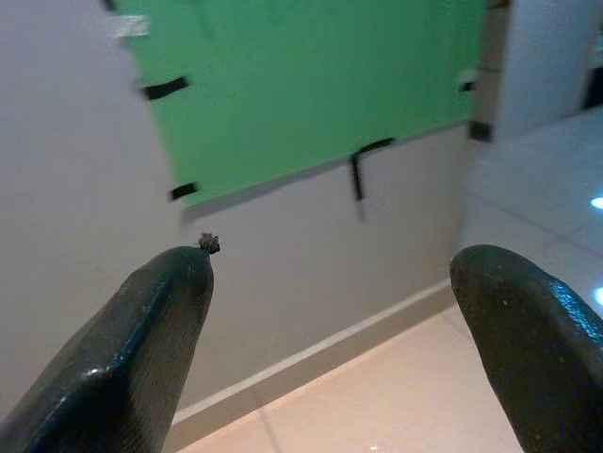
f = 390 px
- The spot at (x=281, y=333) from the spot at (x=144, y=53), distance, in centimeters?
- approx. 61.5cm
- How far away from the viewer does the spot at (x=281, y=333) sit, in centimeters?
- approx. 85.9cm
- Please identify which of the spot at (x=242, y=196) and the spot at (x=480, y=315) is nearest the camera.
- the spot at (x=480, y=315)
